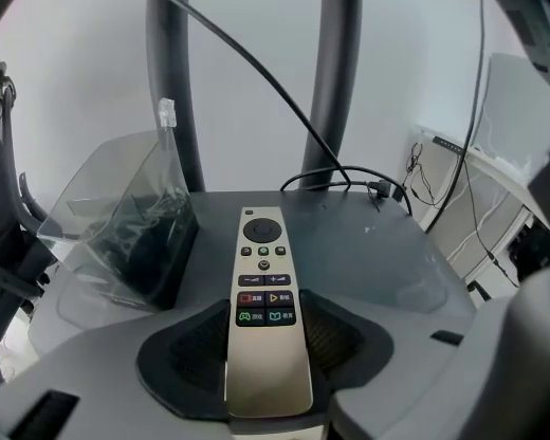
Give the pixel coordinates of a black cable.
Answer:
[346,176]

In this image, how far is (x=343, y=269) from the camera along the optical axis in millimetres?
134

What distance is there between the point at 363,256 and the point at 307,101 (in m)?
0.20

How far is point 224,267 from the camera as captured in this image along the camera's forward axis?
13.2cm

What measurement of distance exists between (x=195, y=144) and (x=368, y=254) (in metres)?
0.25

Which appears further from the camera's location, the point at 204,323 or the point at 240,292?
the point at 240,292

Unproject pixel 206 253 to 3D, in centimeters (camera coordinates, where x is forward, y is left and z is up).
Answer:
(14.1, 6.4, -3.2)

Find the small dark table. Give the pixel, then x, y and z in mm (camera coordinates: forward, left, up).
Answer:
(378, 267), at (135, -97, -44)

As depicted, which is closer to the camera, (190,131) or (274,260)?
(274,260)

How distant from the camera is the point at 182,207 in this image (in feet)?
0.42

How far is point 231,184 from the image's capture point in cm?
25.9

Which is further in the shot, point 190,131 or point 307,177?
point 307,177

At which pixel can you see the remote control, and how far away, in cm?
(263, 256), 11.4 cm

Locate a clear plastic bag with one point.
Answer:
(125, 228)

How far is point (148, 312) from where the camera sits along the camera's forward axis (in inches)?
4.12

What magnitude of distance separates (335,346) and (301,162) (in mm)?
232

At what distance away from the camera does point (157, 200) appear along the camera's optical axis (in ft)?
0.31

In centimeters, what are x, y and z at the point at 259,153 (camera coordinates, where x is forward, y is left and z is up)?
(22.9, 2.2, 10.0)

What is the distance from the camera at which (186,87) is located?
0.14m

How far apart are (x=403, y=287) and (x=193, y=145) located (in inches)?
11.39

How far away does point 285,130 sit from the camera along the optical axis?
208 millimetres
